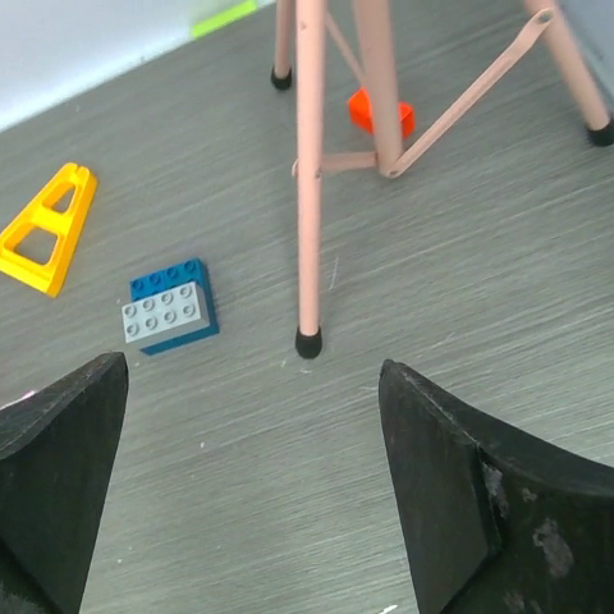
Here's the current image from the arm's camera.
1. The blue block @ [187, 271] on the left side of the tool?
Yep.
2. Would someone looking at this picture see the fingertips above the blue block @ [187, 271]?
Nope.
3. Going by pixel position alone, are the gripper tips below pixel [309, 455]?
Nope.
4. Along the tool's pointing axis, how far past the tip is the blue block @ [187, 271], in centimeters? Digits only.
22.8
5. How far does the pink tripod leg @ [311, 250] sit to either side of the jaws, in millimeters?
right: 34
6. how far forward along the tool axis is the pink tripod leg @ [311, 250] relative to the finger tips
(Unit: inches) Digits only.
6.3
